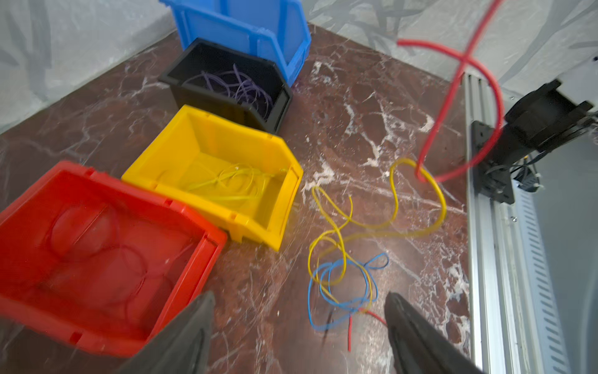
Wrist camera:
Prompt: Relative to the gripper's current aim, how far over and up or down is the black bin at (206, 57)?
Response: Approximately 0.16 m left and 0.11 m up.

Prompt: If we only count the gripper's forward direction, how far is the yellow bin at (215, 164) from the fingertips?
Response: About 0.25 m, forward only.

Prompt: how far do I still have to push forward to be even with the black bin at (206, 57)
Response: 0.37 m forward.

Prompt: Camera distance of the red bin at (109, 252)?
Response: 0.25 m or so.

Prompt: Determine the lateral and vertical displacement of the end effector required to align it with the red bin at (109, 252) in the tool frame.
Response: It's 0.23 m left and 0.09 m down.

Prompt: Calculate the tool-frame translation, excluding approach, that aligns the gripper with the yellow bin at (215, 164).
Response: You'd move 0.13 m left and 0.04 m down.

